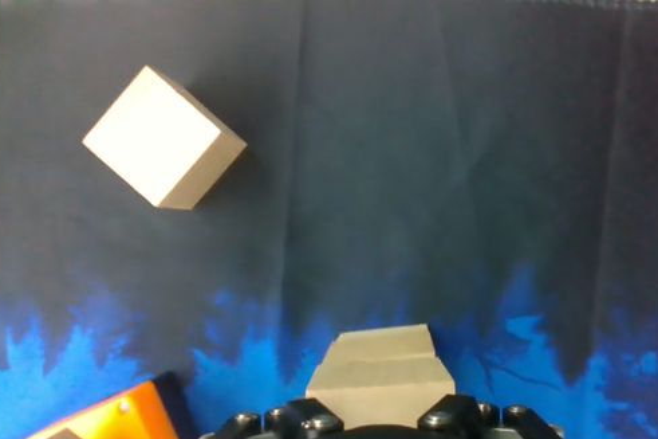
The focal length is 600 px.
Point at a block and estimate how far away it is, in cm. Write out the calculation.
Location: (162, 141)
Edge pixels: (116, 101), (212, 185)
Apparent size = √((212 - 116)² + (185 - 101)²) = 128 px
True size ≈ 7.8 cm
Distance from the camera = focal length × true size / apparent size = 600 × 7.8 / 128 = 36.6 cm
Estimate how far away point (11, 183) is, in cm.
42.5
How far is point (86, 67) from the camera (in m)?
0.423
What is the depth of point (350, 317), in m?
0.423
